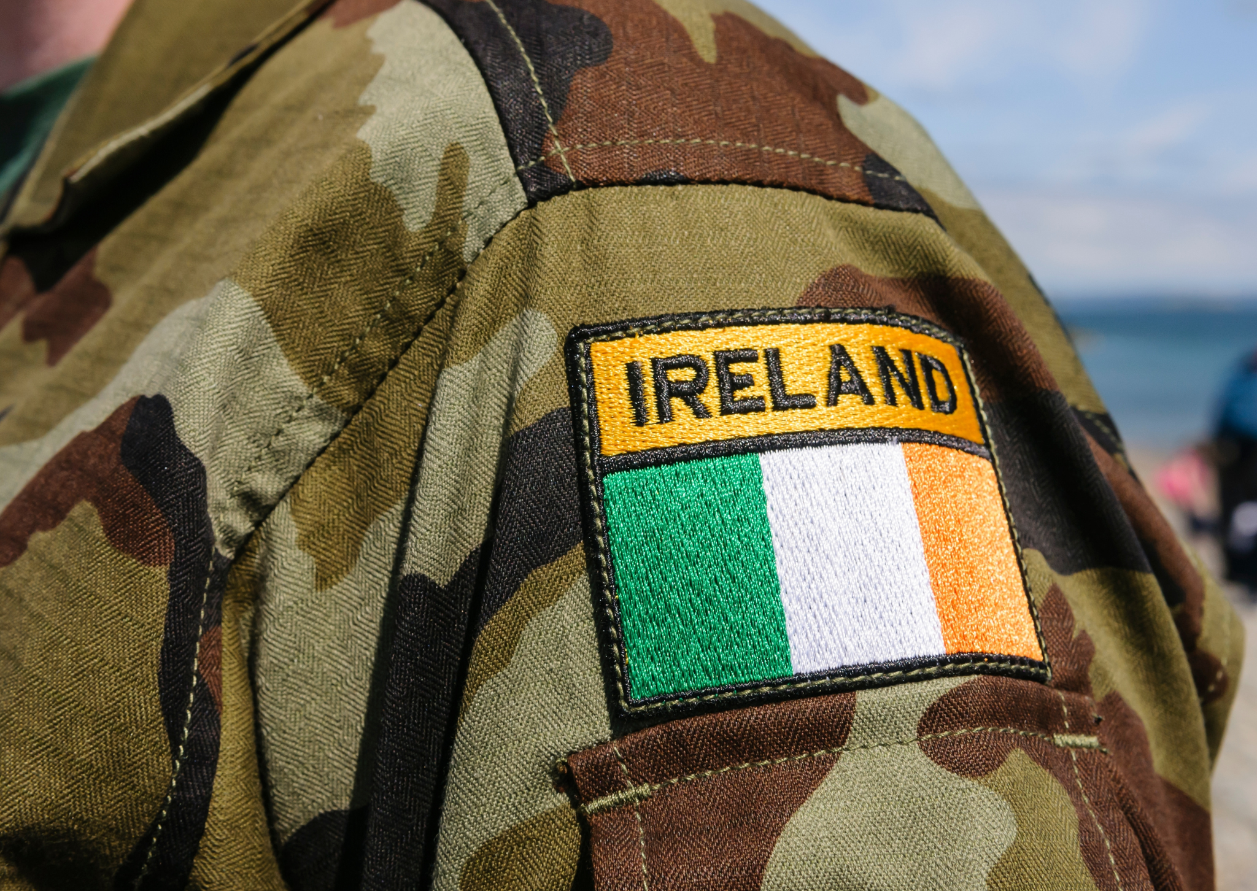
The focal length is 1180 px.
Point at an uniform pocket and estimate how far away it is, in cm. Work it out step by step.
Position in the image: (865, 793)
Edges: (579, 798), (1111, 788)
Apparent size = √((1111 - 579)² + (798 - 788)²) = 532 px
Real size ≈ 9.9 cm
Distance = focal length · real size / apparent size = 1180 · 9.9 / 532 = 22.0 cm
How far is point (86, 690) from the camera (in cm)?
23.7
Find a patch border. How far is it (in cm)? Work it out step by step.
Position in the image: (744, 447)
Edges: (563, 356), (1046, 680)
Apparent size = √((1046 - 563)² + (680 - 356)²) = 582 px
Real size ≈ 11.2 cm
Distance = focal length · real size / apparent size = 1180 · 11.2 / 582 = 22.7 cm
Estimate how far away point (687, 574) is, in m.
0.223
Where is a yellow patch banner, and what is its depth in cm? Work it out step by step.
Position in the image: (774, 383)
Edges: (593, 387), (966, 380)
Apparent size = √((966 - 593)² + (387 - 380)²) = 373 px
Real size ≈ 7.3 cm
Distance = focal length · real size / apparent size = 1180 · 7.3 / 373 = 23.1 cm
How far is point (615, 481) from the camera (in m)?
0.228
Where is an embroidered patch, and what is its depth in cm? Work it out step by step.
Position in the image: (792, 505)
Edges: (573, 415), (1030, 604)
Apparent size = √((1030 - 573)² + (604 - 415)²) = 495 px
Real size ≈ 9.5 cm
Distance = focal length · real size / apparent size = 1180 · 9.5 / 495 = 22.6 cm
